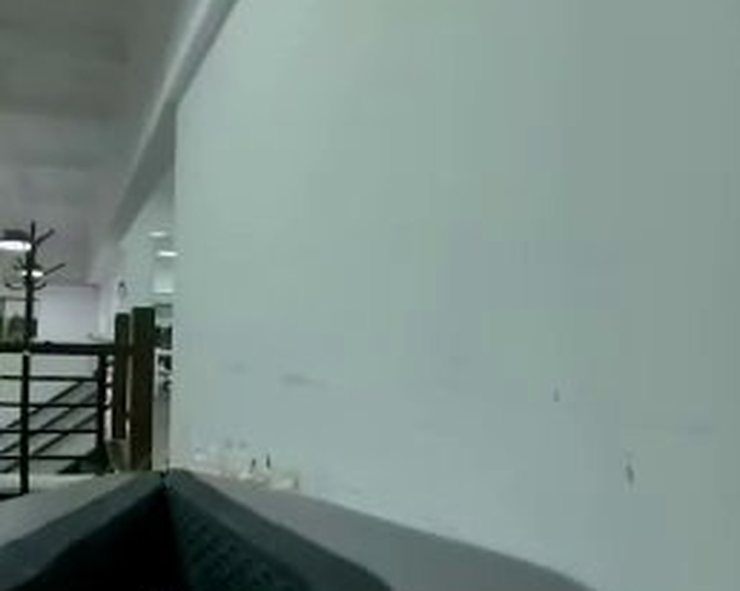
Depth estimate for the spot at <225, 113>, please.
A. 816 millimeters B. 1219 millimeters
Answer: B
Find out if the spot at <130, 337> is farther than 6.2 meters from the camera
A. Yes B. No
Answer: B
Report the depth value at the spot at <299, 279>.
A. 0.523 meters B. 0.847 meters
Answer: B
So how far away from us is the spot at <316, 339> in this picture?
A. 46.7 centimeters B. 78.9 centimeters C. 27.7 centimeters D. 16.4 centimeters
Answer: B
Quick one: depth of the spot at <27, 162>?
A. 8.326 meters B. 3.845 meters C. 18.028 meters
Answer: B
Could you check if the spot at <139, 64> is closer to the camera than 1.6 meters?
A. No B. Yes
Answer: A
